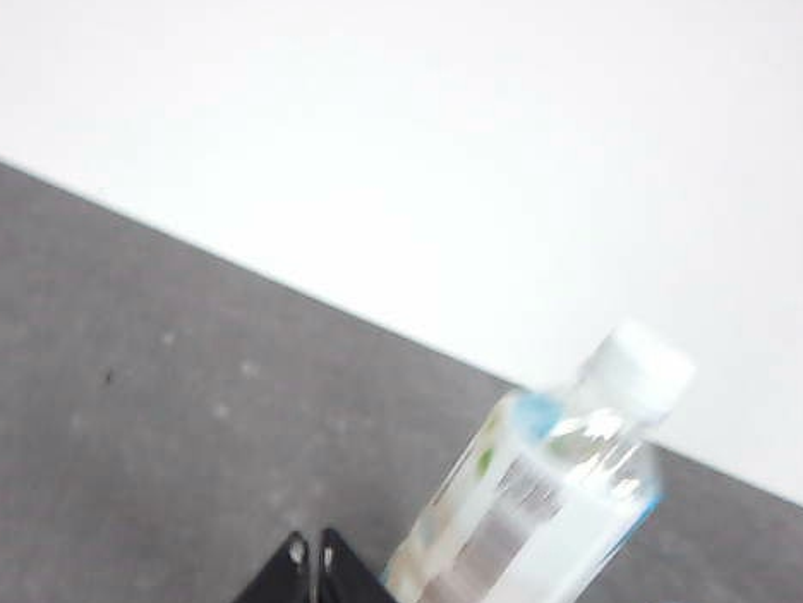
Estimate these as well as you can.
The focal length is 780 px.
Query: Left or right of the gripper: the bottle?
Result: right
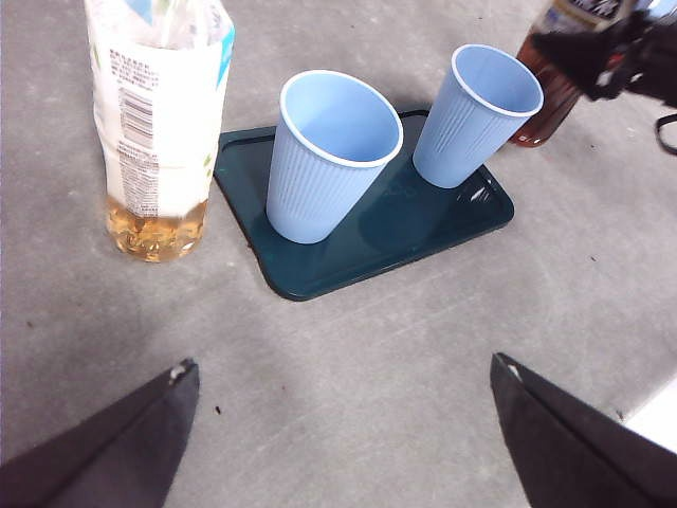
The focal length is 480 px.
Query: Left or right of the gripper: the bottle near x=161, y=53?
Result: left
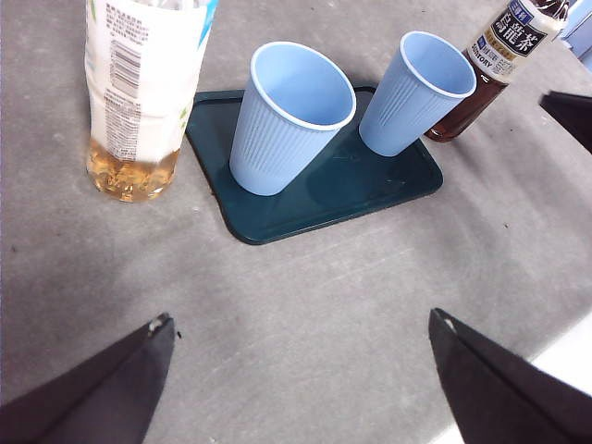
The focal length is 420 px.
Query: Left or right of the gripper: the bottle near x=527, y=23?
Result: right
